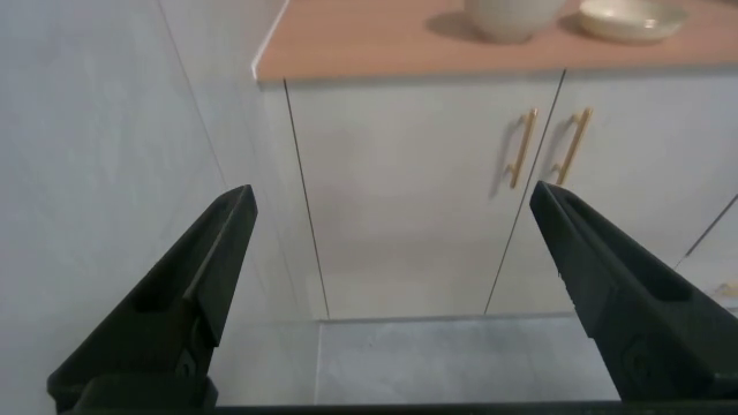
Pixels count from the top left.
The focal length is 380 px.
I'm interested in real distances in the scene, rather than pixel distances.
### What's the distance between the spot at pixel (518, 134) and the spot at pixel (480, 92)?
10.3 centimetres.

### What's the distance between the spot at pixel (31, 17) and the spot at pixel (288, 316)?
55.3 centimetres.

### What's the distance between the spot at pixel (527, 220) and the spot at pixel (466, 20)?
37.6 centimetres.

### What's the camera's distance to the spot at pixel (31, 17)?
16.5 centimetres.

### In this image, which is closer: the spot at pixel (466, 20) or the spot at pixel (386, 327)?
The spot at pixel (466, 20).

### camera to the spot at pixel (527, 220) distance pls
71.6 centimetres.

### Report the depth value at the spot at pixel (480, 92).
52.0 centimetres.

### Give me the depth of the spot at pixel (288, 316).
64.9 centimetres.

